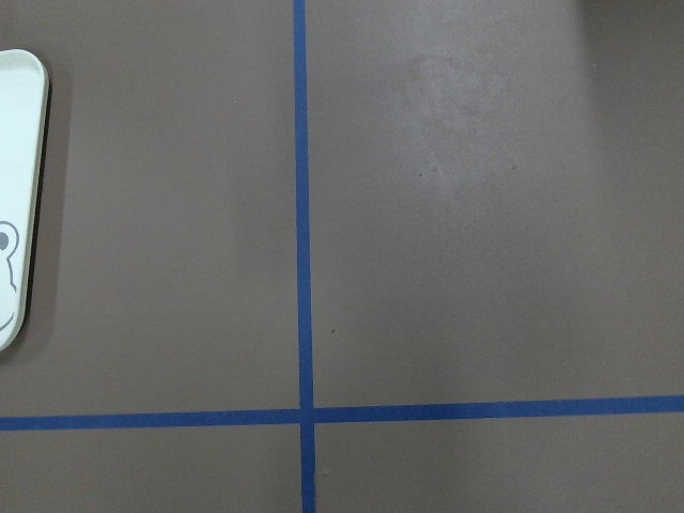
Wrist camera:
the surface at 332,42 depth estimate: 402 mm.
viewer distance to the surface at 446,270: 350 mm.
the surface at 8,64 z-depth: 448 mm.
the surface at 74,328 distance to camera: 389 mm.
Distance (the surface at 446,270, the surface at 332,42): 208 mm.
distance to the surface at 319,188 minus distance to the surface at 429,452: 50 mm.
the surface at 105,145 depth value: 417 mm.
